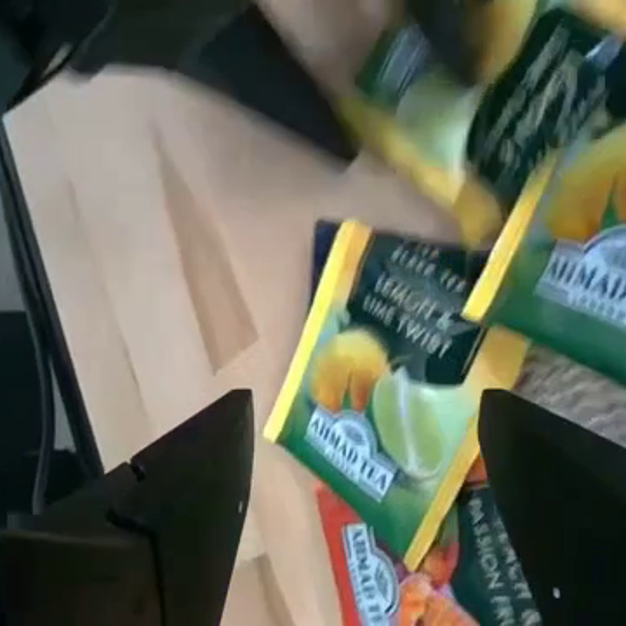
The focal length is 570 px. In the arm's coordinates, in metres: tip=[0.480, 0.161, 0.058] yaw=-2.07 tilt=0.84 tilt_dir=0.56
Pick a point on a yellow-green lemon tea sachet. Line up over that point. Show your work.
Yellow-green lemon tea sachet: pixel (395, 366)
Where the gripper would land: (477, 392)
Gap right in the picture ≈ -0.027 m
Gap up in the picture ≈ 0.005 m
Picture right, in the arm's axes = (cos(yaw), sin(yaw)) = (cos(-2.07), sin(-2.07)) = (-0.479, -0.878)
Picture up, in the arm's axes = (-sin(yaw), cos(yaw)) = (0.878, -0.479)
Move = gap right * picture right + gap up * picture up = -0.027 * (-0.479, -0.878) + 0.005 * (0.878, -0.479) = (0.017, 0.021) m
New position = tip + move = (0.480, 0.161) + (0.017, 0.021) = (0.497, 0.182) m
Length of the move = sqrt(0.017^2 + 0.021^2) = 0.027 m
Lined up before moving (within 0.02 m)? 0.027 >= 0.02, so no
